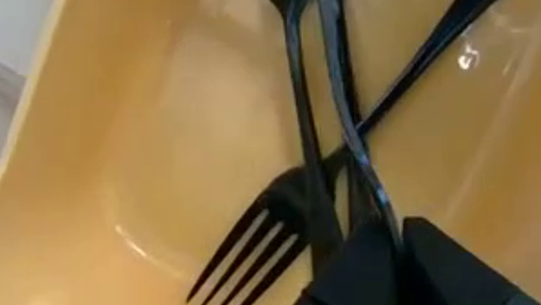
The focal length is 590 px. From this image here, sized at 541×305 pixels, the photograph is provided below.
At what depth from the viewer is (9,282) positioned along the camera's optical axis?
17.1 centimetres

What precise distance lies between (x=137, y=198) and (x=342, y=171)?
0.245 ft

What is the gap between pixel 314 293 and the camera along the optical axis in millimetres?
74

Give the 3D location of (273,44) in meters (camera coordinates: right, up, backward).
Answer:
(0.001, 0.035, -0.194)

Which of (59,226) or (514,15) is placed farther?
(59,226)

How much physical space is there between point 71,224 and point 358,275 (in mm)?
143

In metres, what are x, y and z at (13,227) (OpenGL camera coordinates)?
(-0.072, -0.021, -0.176)

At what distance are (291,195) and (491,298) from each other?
0.129m

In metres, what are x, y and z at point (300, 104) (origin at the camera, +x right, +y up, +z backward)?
(0.010, 0.016, -0.190)

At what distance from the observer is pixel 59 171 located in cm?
19.1

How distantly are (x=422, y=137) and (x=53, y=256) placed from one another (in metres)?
0.121

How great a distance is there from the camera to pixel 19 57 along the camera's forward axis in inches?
8.65

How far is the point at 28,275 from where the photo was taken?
0.579 ft

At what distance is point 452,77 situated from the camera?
0.183 m

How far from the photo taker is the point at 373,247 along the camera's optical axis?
89 mm

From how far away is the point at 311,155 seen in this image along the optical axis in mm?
192

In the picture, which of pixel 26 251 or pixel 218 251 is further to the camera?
pixel 218 251

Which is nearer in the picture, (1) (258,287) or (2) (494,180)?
(2) (494,180)

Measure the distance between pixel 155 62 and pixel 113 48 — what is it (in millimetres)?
19

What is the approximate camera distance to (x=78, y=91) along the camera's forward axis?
0.180 meters

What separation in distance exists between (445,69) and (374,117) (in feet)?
0.089
